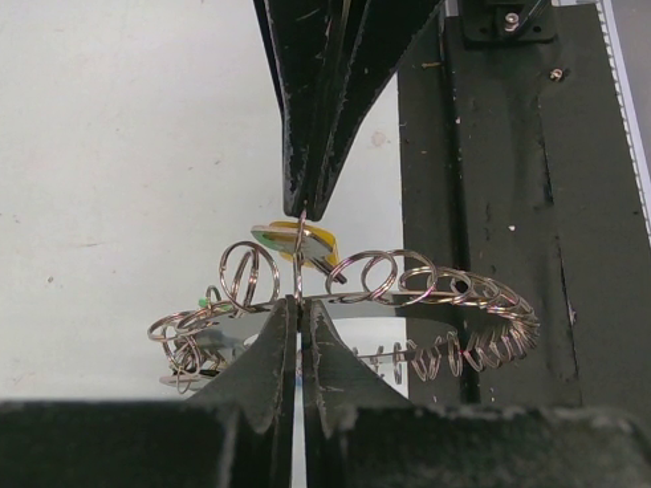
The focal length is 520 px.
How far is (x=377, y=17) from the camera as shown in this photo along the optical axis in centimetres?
11.4

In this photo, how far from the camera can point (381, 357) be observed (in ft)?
1.080

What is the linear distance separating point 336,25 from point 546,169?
0.302 m

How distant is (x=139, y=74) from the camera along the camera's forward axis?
428 millimetres

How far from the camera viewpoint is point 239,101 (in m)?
0.413

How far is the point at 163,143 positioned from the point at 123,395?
0.191m

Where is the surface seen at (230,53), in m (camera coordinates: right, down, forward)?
(-0.080, -0.159, 0.431)

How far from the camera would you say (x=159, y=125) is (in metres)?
0.409

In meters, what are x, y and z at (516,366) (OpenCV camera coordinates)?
(0.120, 0.077, 0.329)

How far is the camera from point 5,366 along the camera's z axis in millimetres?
346

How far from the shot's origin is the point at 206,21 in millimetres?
444

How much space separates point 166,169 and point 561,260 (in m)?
0.292

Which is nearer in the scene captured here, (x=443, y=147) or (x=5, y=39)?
(x=443, y=147)

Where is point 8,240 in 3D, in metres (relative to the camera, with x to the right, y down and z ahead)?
(-0.239, -0.003, 0.379)

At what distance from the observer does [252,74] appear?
422 millimetres

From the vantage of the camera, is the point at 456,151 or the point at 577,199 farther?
the point at 456,151

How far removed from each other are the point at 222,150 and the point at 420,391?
0.748ft

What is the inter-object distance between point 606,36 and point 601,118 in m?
0.080

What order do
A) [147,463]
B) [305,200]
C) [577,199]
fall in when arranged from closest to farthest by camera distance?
[147,463] < [305,200] < [577,199]

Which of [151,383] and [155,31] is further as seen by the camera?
[155,31]

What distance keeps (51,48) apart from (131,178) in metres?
0.160

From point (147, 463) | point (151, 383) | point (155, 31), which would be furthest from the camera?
point (155, 31)

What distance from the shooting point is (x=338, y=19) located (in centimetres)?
11.7
